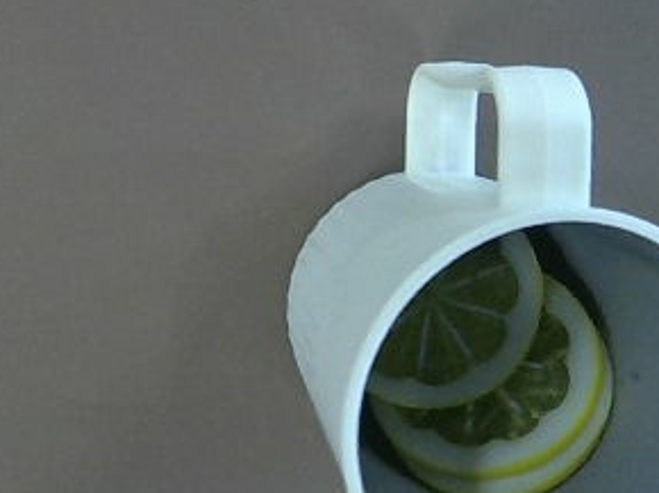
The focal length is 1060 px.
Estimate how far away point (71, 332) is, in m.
0.291
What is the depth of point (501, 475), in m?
0.250
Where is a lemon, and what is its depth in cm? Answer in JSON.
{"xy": [460, 341], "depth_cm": 26.1}
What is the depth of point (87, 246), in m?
0.289
